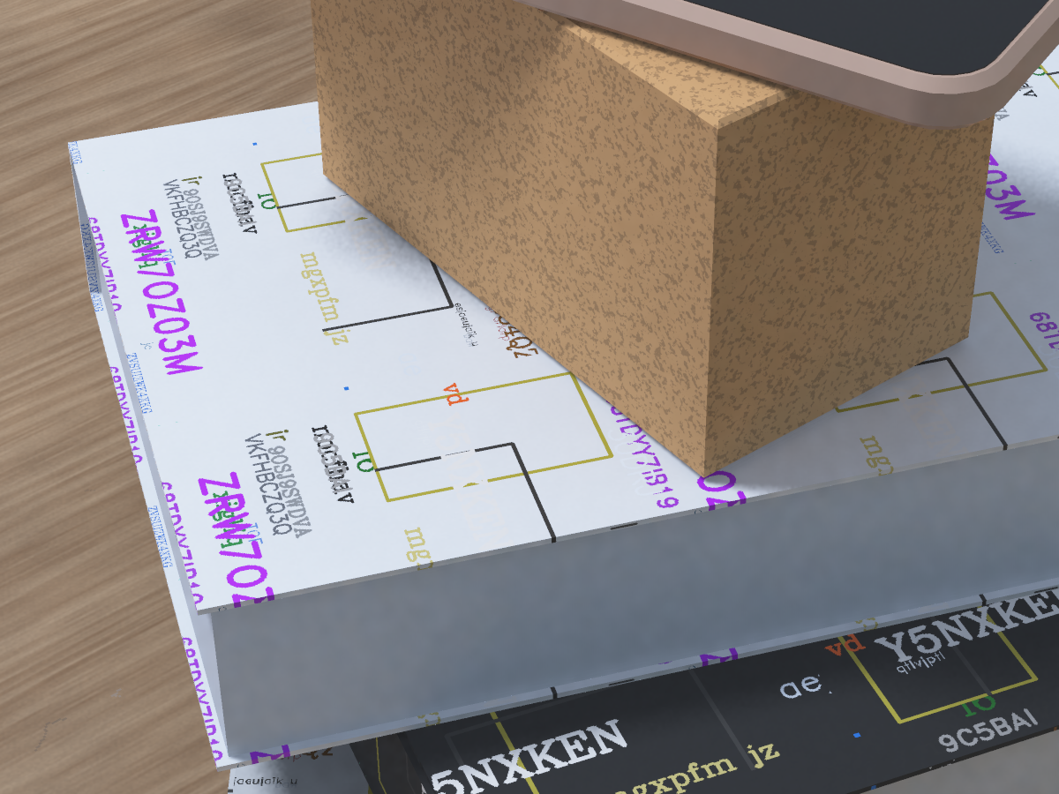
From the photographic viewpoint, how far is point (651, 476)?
0.39 meters

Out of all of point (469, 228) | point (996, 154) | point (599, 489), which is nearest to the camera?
point (599, 489)

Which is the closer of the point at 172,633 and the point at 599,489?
the point at 599,489

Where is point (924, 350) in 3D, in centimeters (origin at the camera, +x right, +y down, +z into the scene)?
(6.1, -0.7, 40.5)

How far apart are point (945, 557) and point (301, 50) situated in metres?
0.26

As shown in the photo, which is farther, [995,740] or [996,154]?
[996,154]

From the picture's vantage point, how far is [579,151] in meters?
0.38

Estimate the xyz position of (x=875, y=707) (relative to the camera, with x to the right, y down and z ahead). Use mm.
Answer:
(52, 47, 396)

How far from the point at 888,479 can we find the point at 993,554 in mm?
28

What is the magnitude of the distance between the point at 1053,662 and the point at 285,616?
0.389 feet

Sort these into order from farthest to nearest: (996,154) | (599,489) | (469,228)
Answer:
(996,154) → (469,228) → (599,489)

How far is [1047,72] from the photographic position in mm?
471

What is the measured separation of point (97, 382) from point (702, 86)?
0.20 m

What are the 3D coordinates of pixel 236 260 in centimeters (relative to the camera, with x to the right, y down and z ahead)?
(-4.8, -2.2, 43.0)

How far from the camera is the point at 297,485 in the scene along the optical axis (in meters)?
0.39

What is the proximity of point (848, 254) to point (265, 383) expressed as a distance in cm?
9.2

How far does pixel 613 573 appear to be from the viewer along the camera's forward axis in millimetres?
387

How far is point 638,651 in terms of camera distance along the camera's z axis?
1.309 ft

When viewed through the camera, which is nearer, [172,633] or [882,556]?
[882,556]

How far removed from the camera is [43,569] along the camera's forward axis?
479 millimetres

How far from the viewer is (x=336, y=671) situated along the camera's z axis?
0.38 meters

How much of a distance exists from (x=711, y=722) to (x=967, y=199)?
0.09 meters

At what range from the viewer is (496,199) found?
0.40m
